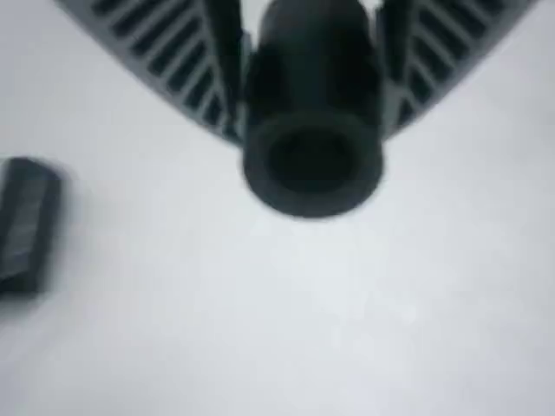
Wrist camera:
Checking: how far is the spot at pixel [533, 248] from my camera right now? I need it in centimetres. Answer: 22.0 cm
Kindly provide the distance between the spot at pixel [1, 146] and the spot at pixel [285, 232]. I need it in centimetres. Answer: 16.0 cm
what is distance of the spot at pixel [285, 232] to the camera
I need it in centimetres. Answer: 22.1 cm
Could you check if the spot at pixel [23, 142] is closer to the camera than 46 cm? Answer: yes
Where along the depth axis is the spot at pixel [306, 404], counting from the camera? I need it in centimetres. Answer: 24.9 cm
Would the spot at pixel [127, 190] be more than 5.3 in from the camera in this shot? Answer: yes
